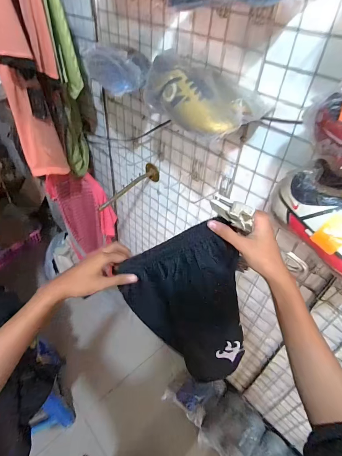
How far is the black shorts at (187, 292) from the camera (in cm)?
50.8
